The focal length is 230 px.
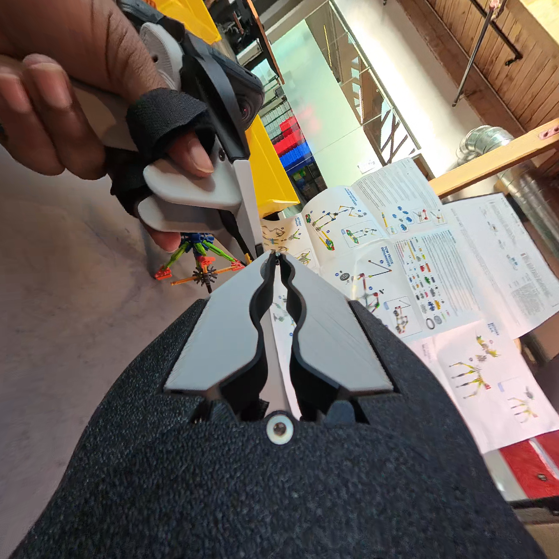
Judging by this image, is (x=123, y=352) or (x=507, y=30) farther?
(x=507, y=30)

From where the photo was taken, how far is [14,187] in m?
0.145

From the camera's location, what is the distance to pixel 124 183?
5.51 inches

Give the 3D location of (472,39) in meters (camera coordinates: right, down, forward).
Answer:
(2.660, -3.315, 3.234)

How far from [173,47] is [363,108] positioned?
5260 millimetres

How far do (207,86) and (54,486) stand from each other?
8.47 inches

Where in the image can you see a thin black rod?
(277, 259)

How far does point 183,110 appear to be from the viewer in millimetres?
111

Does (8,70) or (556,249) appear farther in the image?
(556,249)

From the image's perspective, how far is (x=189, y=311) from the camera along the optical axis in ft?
0.295

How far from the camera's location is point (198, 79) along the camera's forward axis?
0.427 ft

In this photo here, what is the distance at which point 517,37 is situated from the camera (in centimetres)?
271.9

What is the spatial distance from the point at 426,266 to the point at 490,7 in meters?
3.742

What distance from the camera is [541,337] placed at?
2936mm

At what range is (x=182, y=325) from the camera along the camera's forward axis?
3.30 inches

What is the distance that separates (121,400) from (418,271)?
48.5 cm

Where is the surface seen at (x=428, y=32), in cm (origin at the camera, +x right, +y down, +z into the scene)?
(233.1, -387.9, 367.9)

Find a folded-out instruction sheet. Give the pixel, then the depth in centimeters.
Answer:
(423, 272), 43.9 centimeters

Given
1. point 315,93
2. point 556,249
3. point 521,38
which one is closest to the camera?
point 556,249
